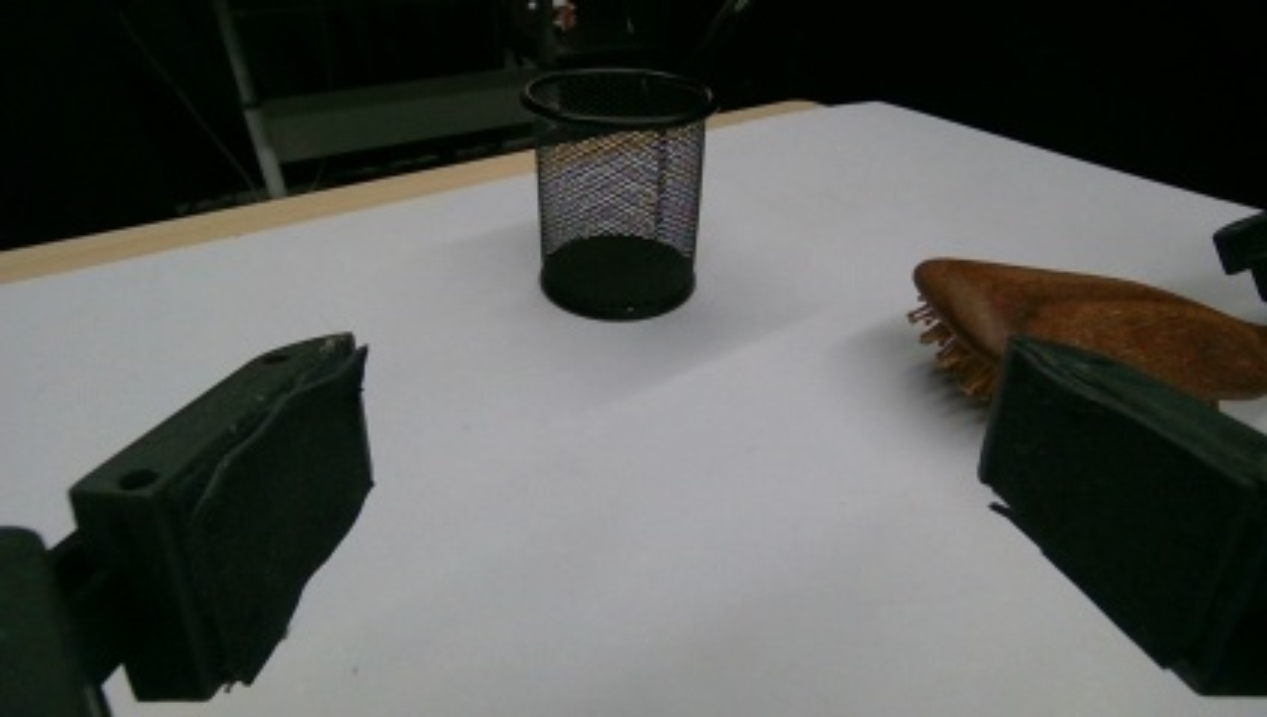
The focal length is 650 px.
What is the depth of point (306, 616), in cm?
18.8
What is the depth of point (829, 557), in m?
0.212
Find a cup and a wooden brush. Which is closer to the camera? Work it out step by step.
Cup: at (617, 261), depth ≈ 30.2 cm
Wooden brush: at (1116, 318), depth ≈ 24.7 cm
Comparison: 24.7 < 30.2
Closer: wooden brush
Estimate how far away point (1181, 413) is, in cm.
6.8
